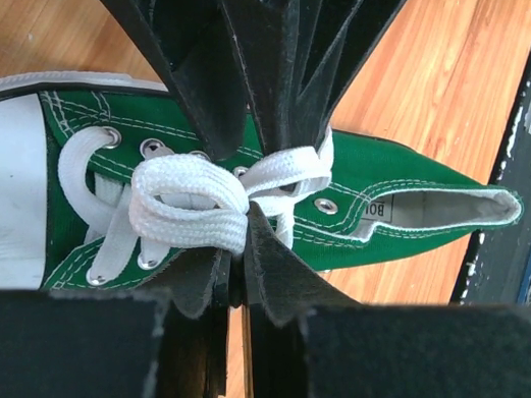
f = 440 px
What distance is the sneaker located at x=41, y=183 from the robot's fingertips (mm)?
66
